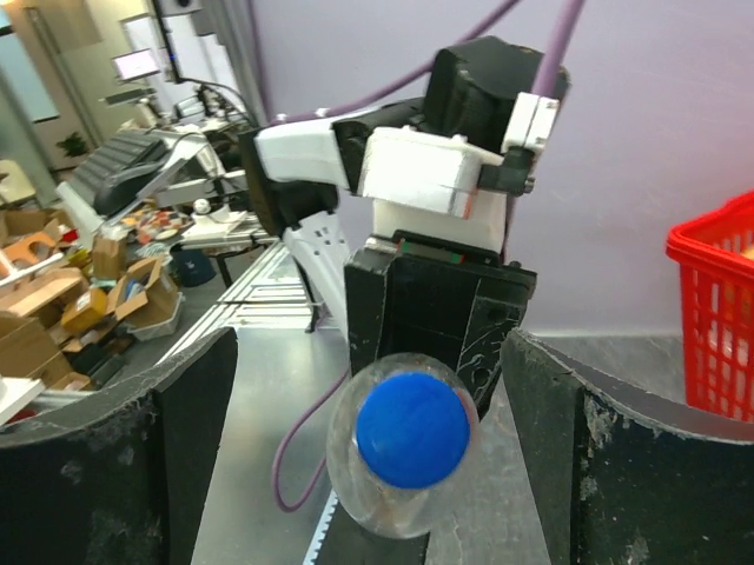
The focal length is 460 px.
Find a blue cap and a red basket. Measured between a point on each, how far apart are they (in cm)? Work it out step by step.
Blue cap: at (412, 423), depth ≈ 11.9 cm
Red basket: at (726, 234), depth ≈ 49.2 cm
Difference in the image plane ≈ 38.0 cm
Depth difference = 49.2 − 11.9 = 37.3 cm
Straight-line distance = √(difference in the image plane² + depth difference²) = √(38.0² + 37.3²) = 53.2 cm
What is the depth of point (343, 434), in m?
0.160
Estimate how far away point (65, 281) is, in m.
2.489
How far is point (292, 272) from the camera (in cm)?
113.2
